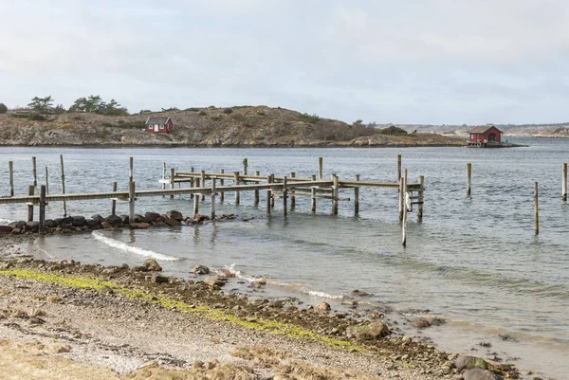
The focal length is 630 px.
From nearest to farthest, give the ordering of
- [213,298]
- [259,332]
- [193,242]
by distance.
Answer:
[259,332]
[213,298]
[193,242]

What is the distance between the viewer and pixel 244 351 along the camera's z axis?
10.8 metres

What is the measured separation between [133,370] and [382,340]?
5.38m

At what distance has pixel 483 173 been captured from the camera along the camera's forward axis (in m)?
69.4

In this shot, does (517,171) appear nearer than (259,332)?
No

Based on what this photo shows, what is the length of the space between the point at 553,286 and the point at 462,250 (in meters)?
6.20

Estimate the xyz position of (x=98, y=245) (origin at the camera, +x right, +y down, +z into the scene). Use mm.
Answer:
(-7041, 2114, 23953)

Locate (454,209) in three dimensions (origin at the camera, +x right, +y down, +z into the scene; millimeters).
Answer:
(10246, 1199, 38156)

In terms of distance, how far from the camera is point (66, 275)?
58.9 ft

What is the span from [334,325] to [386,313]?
81.7 inches

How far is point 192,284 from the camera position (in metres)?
17.3

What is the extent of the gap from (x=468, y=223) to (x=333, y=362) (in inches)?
918

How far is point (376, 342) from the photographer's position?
40.5 feet

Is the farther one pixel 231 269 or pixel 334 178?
pixel 334 178

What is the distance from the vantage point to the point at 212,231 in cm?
2820

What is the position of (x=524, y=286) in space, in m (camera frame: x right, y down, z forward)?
(6.87, 2.76, 18.11)

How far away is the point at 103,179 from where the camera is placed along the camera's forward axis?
60281 millimetres

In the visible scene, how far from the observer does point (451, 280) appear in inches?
740

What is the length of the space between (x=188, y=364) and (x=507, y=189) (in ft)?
151

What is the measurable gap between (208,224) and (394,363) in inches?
798

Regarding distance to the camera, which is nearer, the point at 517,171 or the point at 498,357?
the point at 498,357

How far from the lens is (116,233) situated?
27.0 metres

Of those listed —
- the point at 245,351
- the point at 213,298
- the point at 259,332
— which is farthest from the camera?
the point at 213,298
